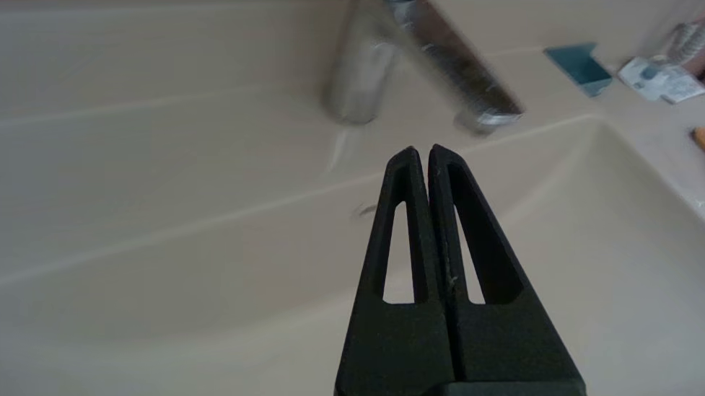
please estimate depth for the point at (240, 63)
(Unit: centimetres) It's 39.5 centimetres away.
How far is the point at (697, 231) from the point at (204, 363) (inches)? The distance is about 18.6 inches.
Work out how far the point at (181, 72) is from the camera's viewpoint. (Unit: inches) Estimated at 14.8 inches.
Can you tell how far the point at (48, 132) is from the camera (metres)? Estimated at 0.347 metres.
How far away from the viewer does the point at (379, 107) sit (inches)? Around 16.3 inches.
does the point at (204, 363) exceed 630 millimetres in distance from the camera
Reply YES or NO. NO
